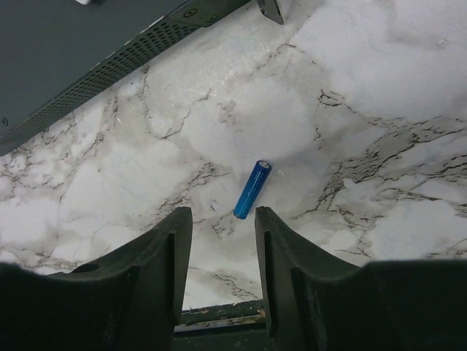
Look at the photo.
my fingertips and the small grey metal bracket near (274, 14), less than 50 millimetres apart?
no
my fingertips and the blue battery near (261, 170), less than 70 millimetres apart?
yes
